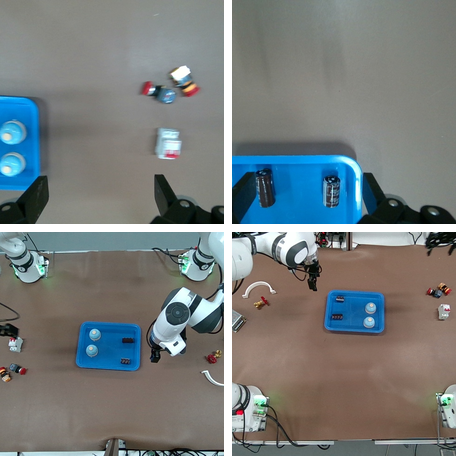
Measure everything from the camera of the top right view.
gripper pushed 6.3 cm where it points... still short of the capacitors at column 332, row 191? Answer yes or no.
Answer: yes
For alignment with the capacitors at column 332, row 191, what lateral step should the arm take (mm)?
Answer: right: 30 mm
